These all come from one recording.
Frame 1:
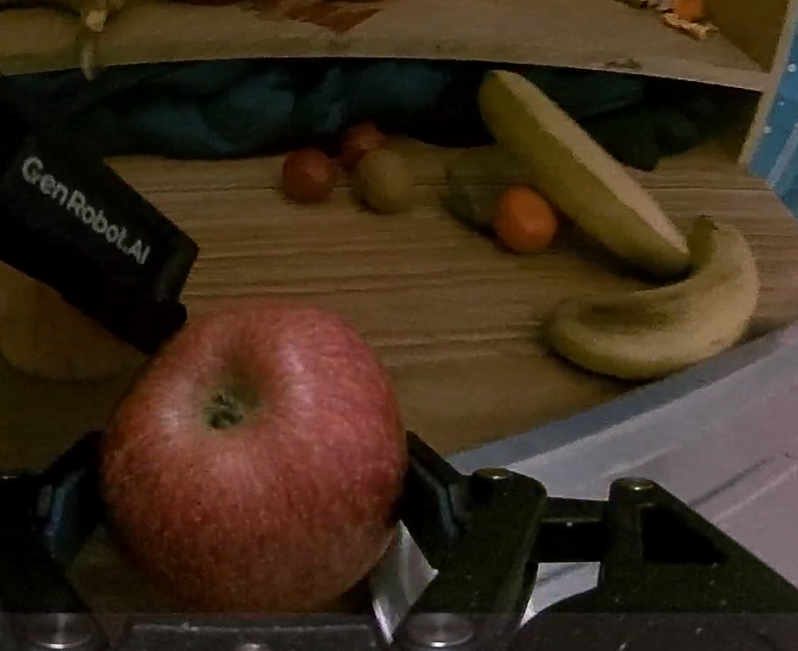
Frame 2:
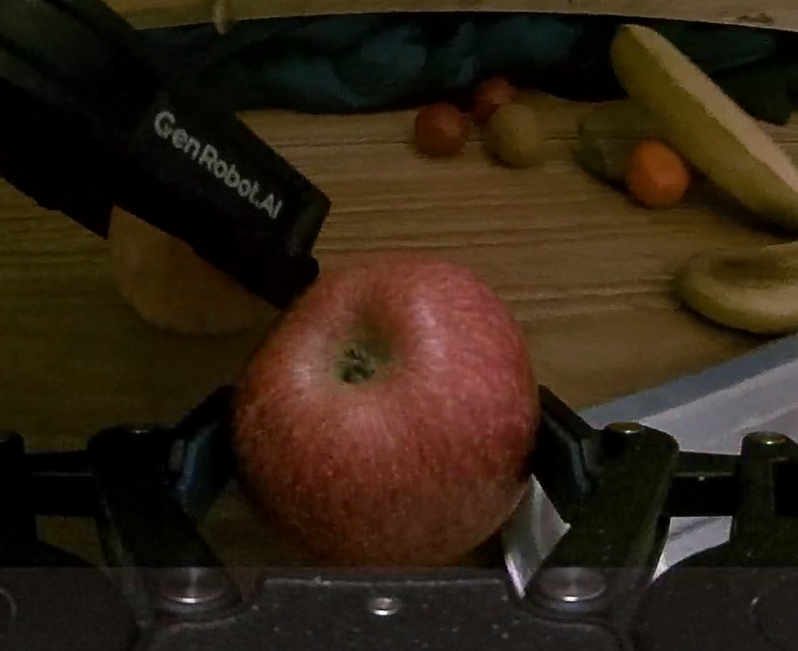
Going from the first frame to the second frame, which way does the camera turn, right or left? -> left
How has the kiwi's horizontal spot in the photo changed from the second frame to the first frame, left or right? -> left
